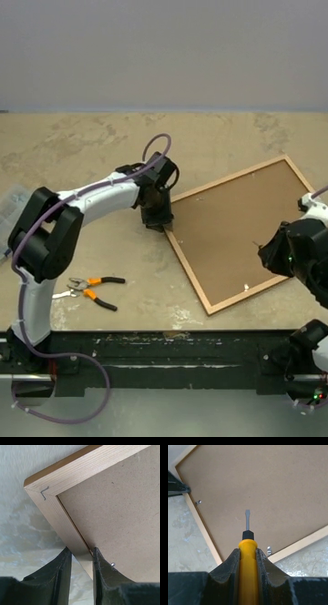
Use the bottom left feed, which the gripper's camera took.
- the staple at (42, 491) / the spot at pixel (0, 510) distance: 1.7 in
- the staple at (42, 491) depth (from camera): 4.0 in
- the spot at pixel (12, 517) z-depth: 4.8 in
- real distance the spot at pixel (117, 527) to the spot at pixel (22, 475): 3.8 in
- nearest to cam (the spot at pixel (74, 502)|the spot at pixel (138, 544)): the spot at pixel (74, 502)
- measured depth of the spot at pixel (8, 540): 5.3 in
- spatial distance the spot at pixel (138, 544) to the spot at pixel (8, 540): 5.4 in
